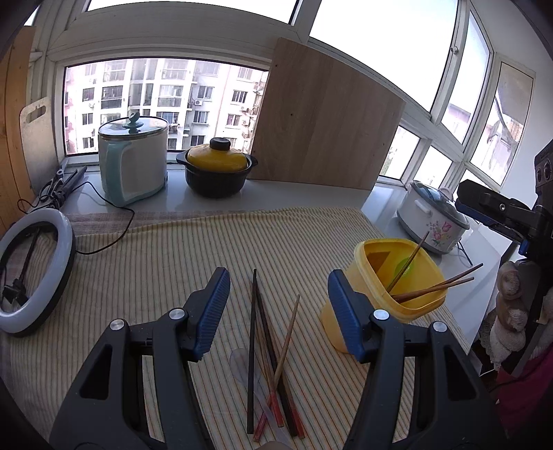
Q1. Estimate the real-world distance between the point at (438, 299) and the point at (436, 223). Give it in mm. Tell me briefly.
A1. About 420 millimeters.

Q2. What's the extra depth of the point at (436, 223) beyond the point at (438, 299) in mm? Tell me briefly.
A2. Close to 309 millimeters.

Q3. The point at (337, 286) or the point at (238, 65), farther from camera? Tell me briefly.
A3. The point at (238, 65) is the more distant one.

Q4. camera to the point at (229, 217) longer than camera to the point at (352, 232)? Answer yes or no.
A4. no

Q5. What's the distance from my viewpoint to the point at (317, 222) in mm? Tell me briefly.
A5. That's 510 millimeters.

